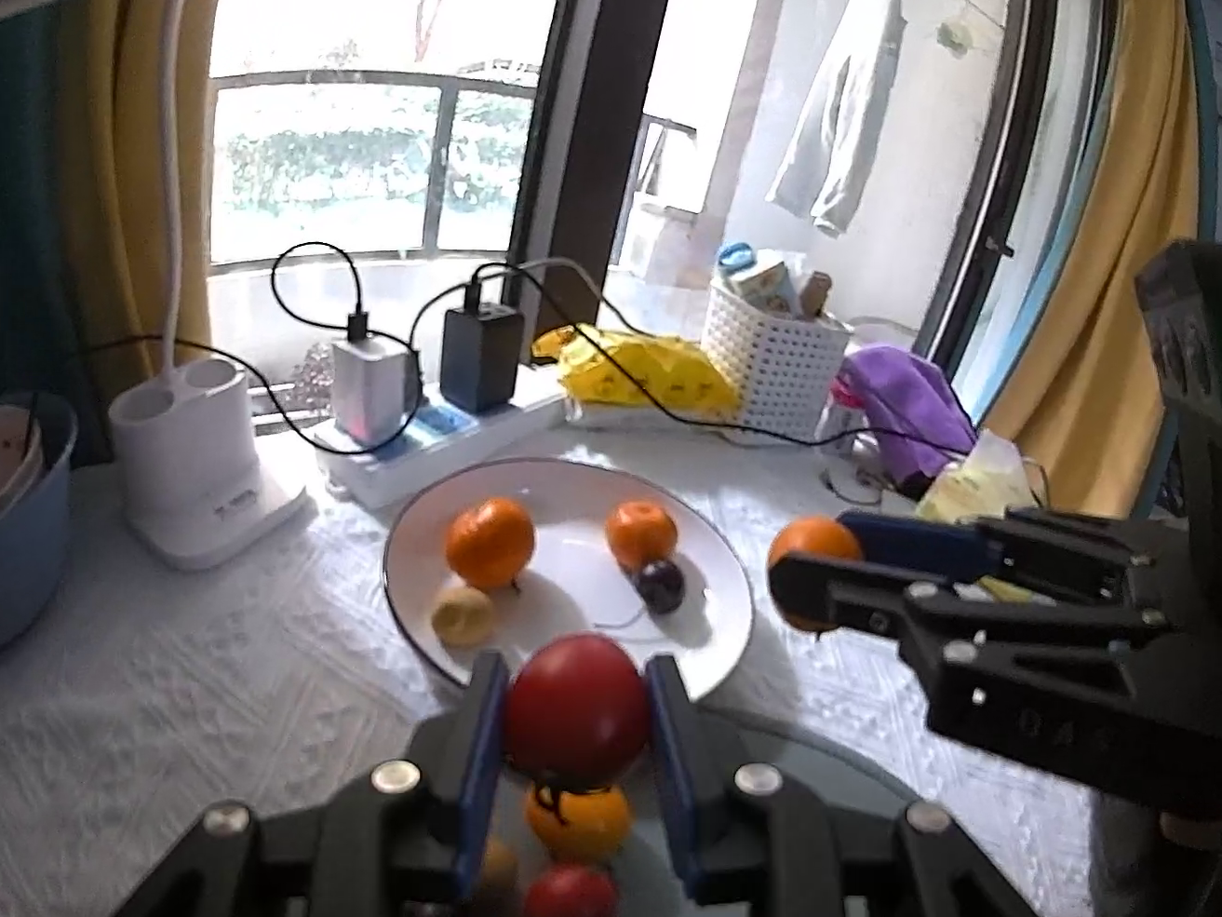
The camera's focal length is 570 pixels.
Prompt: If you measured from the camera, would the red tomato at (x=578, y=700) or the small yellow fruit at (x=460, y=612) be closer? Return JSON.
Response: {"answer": "red tomato"}

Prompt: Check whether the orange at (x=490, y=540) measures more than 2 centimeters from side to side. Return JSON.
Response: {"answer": true}

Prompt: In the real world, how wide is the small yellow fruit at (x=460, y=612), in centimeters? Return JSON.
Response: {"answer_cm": 2.8}

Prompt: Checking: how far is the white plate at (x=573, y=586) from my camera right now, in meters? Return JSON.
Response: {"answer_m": 0.287}

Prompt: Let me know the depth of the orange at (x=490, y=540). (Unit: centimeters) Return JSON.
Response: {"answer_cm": 25.5}

